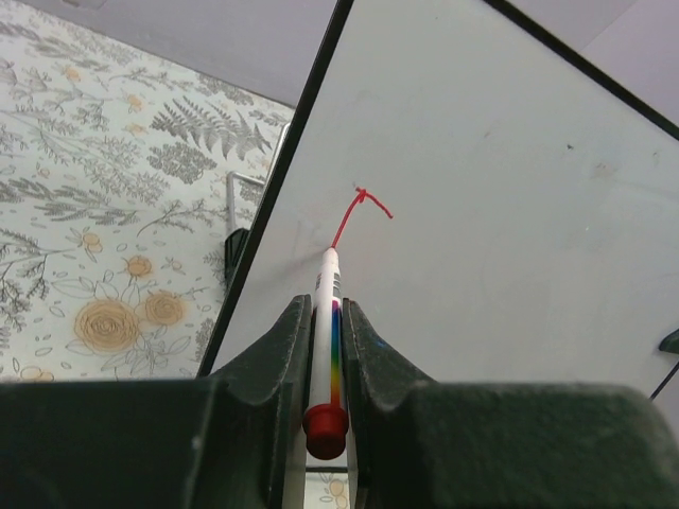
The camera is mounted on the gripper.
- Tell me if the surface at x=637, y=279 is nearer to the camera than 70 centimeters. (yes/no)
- yes
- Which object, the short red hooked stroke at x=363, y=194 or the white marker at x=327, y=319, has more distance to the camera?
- the short red hooked stroke
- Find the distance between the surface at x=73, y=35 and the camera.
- 43.1 centimeters
